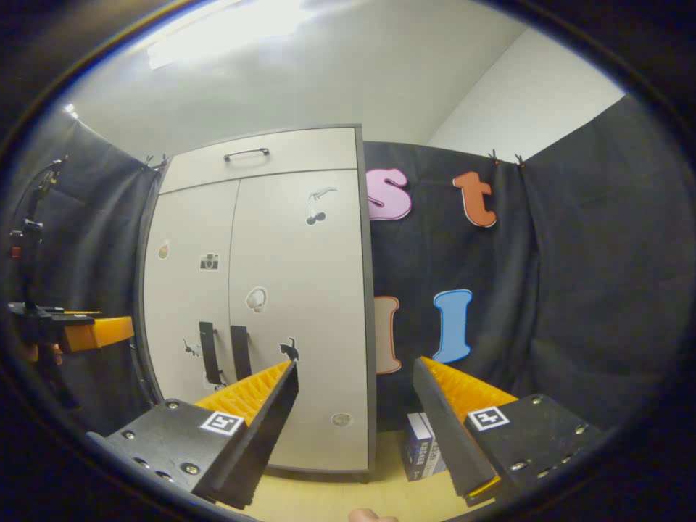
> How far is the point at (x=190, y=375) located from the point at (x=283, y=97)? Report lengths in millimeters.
Around 1985 mm.
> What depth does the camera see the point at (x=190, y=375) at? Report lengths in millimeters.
Its depth is about 419 mm.
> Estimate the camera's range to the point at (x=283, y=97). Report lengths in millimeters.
1314 mm from the camera.
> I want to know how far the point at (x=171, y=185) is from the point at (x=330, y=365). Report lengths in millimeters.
Somewhere around 696 mm.
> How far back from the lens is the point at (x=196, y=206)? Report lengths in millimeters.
That's 500 mm.
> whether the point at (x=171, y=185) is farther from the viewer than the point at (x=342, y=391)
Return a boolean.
true
